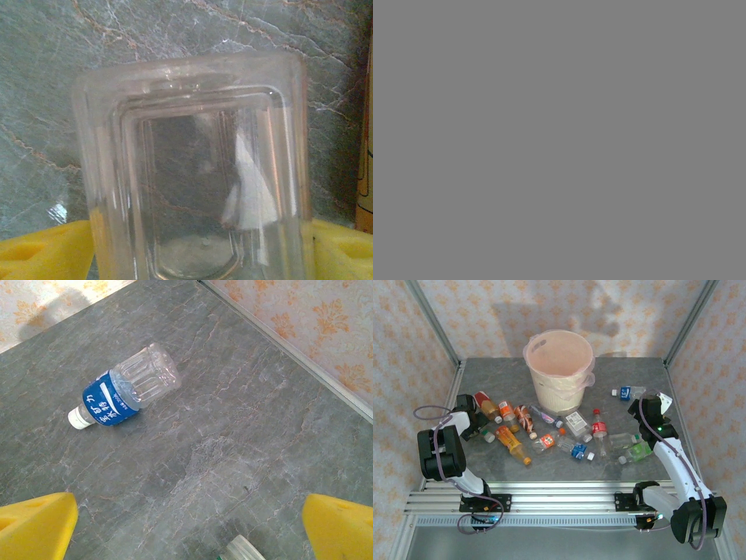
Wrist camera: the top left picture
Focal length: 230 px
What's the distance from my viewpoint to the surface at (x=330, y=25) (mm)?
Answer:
106 mm
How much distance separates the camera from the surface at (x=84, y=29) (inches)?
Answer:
3.8 in
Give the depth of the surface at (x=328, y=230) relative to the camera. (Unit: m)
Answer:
0.073 m
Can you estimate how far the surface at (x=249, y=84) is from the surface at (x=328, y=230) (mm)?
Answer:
64 mm
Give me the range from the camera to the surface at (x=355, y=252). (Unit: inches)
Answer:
2.7 in
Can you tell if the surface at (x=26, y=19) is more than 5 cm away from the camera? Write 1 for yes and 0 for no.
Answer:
1
